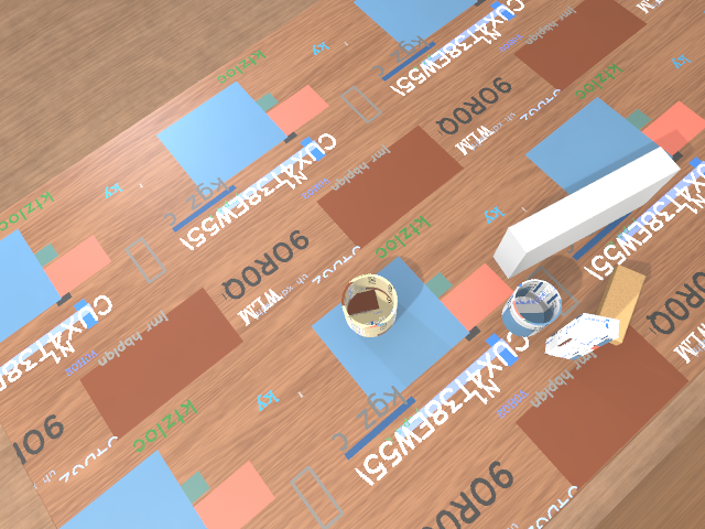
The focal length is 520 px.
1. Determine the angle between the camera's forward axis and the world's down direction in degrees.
20 deg
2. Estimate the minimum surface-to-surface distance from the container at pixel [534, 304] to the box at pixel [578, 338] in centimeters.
0.8 centimeters
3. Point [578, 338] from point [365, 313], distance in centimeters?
18.4 centimeters
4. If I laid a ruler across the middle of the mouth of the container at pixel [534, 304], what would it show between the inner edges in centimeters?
3.7 centimeters
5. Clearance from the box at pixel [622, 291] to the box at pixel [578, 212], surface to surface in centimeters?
3.9 centimeters
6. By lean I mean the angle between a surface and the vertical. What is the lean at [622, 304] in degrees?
90 deg
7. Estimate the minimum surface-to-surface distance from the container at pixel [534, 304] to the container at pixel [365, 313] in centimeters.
9.6 centimeters
